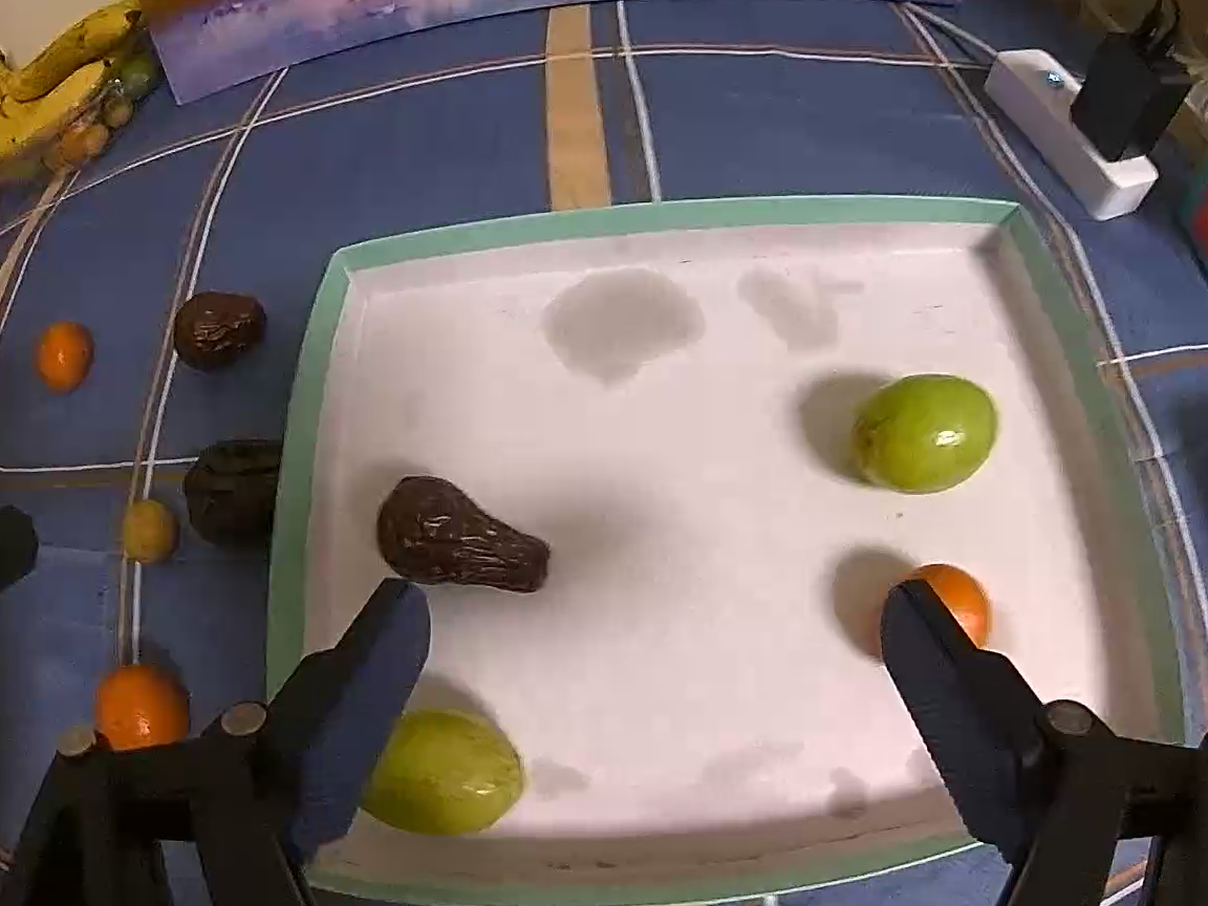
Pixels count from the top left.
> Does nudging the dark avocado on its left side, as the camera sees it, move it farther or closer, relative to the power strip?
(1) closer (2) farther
1
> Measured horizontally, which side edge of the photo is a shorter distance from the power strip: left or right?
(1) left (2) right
2
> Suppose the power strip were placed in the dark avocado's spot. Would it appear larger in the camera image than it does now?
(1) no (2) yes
2
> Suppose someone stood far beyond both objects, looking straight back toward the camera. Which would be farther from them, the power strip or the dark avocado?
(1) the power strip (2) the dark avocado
2
